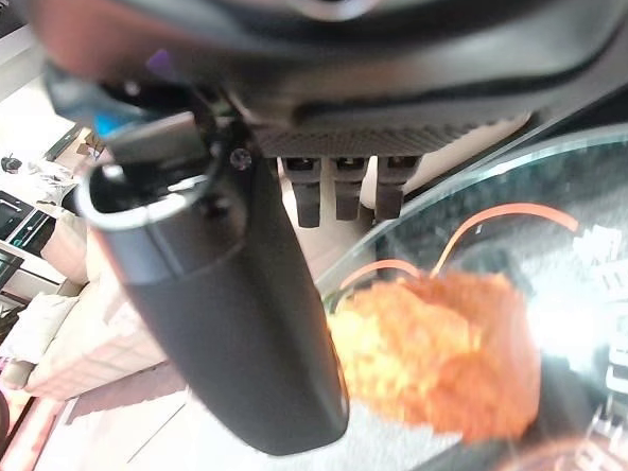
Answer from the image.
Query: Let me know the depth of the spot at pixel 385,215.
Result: 14.5 cm
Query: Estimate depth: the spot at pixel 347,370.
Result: 16.8 cm
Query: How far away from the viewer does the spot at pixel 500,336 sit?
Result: 16.2 cm
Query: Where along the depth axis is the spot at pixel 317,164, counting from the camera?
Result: 11.7 cm
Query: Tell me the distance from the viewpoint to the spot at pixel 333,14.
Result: 3.9 cm
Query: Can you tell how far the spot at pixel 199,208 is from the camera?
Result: 4.5 cm
